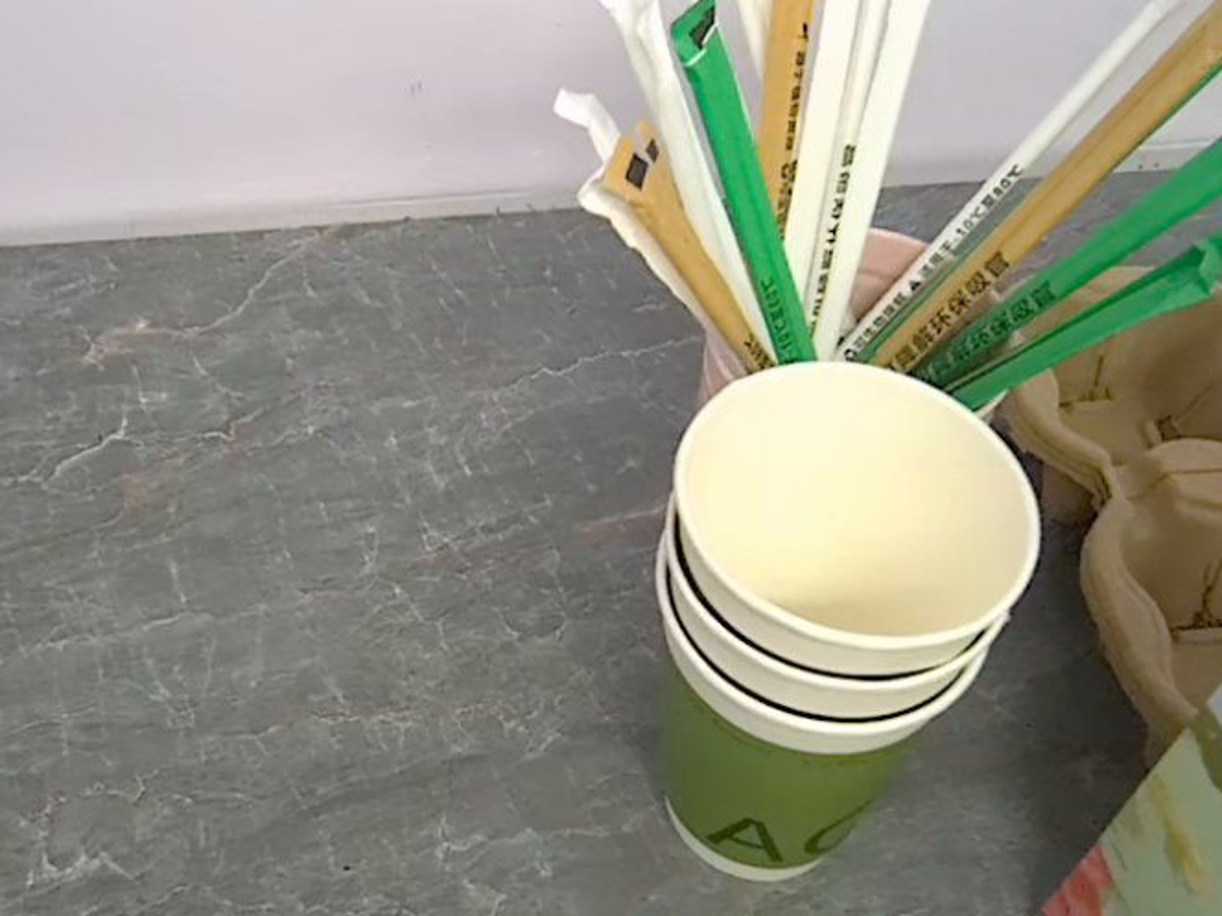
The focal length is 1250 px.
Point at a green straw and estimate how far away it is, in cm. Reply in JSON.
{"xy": [693, 30], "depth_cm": 28.1}
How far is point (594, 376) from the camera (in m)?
0.543
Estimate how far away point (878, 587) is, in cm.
35.8
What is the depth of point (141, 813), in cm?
43.1
